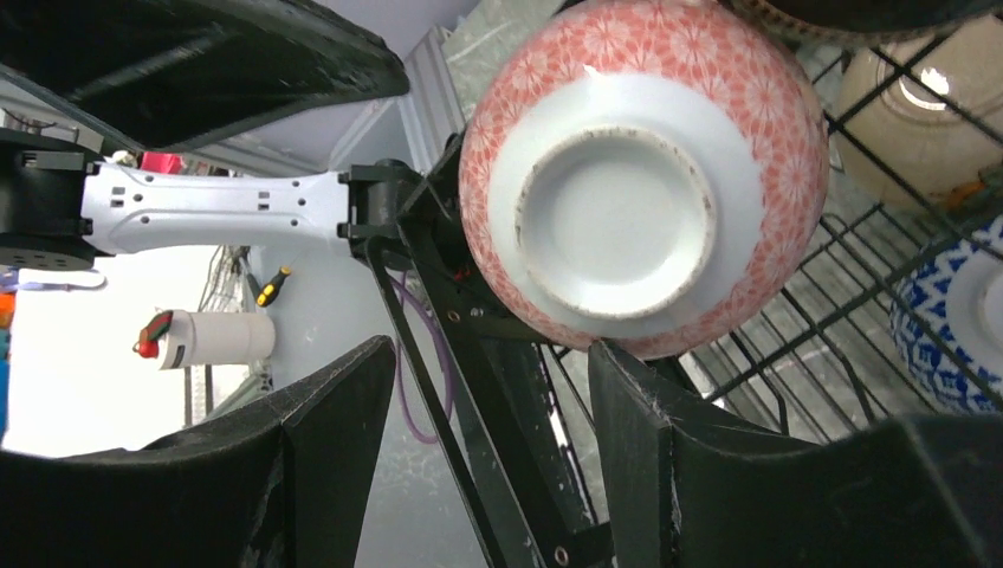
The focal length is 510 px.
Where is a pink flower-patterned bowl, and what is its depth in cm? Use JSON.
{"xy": [646, 162], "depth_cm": 11.7}
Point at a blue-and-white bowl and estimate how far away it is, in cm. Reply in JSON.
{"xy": [952, 290], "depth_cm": 23.7}
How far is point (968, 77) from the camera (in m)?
0.230
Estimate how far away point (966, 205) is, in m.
0.260
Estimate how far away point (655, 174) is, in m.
0.117
